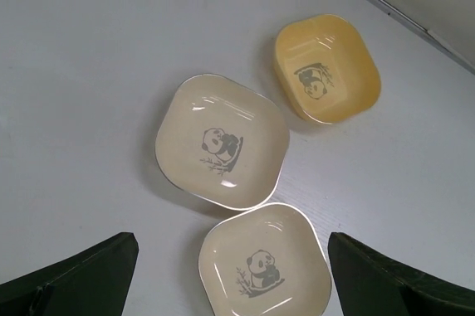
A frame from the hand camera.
How far does the TCP still need to travel forward to reach the level of the cream plate seen at <264, 273>? Give it in centimetres. Use a full sentence.

The axial distance from the jaws to the cream plate seen at <264, 273> is 9.6 centimetres.

Along the gripper's pointing direction, would the yellow plate seen at <327, 72> lie beyond a 60 centimetres advance?

no

How much lateral travel brings the tool tip in line with the cream plate seen at <264, 273>? Give it in centimetres. Use a full sentence.

In the left-right direction, the cream plate seen at <264, 273> is displaced from the claw by 3.0 centimetres right.

From the wrist camera, does the yellow plate seen at <327, 72> show up left or right of the gripper? Use a full sentence.

For alignment with the yellow plate seen at <327, 72>, the direction of travel is right.

